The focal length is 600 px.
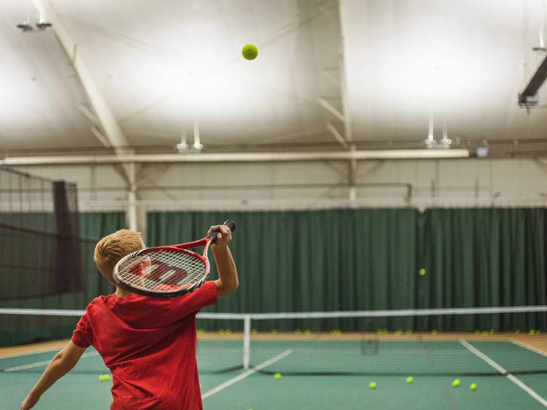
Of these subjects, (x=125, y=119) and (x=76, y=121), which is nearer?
(x=76, y=121)

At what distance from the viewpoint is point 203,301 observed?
1966mm

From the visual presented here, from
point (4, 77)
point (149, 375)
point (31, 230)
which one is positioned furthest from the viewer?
point (31, 230)

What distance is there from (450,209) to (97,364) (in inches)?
398

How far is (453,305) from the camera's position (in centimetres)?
1548

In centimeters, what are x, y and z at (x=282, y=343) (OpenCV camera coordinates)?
(20, 306, 1327)

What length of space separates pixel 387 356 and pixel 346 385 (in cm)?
332

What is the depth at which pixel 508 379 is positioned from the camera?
7.40 meters

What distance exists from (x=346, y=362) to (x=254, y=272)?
6918mm

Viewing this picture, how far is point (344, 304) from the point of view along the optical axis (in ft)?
52.3

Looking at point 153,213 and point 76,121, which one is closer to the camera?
point 76,121

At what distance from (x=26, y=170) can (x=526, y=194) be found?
12.8 metres

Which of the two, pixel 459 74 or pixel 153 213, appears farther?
pixel 153 213

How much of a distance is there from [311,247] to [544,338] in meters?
6.11

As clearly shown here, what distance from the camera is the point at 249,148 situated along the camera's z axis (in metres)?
15.8

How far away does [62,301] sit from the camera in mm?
14100

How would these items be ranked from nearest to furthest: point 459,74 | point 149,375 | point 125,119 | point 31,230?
point 149,375
point 31,230
point 459,74
point 125,119

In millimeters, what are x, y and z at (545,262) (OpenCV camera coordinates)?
(7056, 1492, 15377)

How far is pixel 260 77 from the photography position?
13.1m

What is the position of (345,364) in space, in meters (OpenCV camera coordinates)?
(1.13, 2.48, 9.30)

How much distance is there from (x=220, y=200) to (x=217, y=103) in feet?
11.7

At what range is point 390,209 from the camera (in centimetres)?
1586

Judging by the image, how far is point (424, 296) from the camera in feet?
51.0
